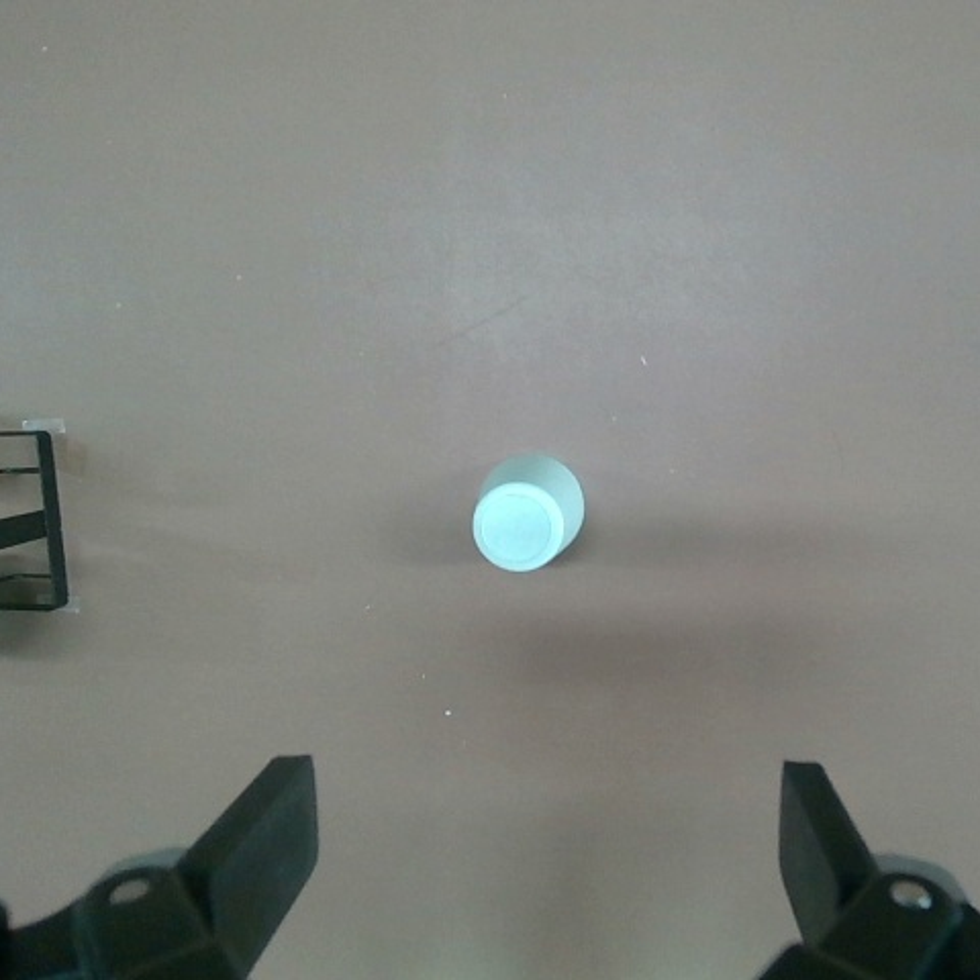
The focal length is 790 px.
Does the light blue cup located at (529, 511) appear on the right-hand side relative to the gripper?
No

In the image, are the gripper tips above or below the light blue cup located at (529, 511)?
Below

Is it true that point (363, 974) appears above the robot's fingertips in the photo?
No

